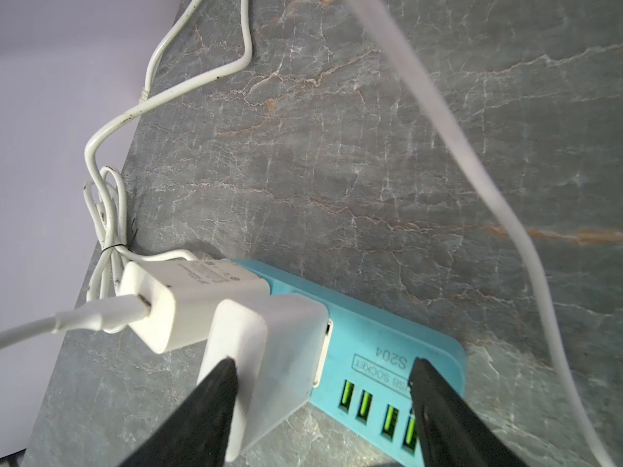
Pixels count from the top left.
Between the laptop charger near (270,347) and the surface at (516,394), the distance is 0.108 meters.
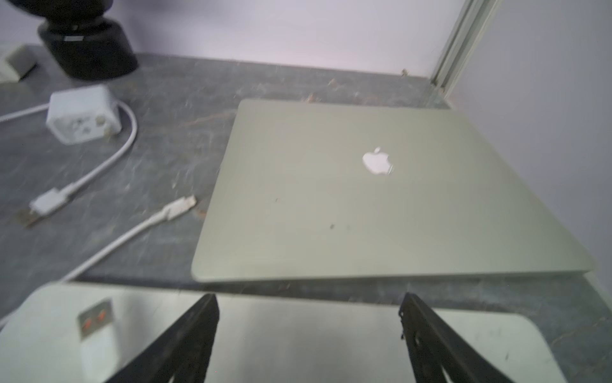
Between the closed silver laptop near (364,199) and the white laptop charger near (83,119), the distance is 0.279 meters.
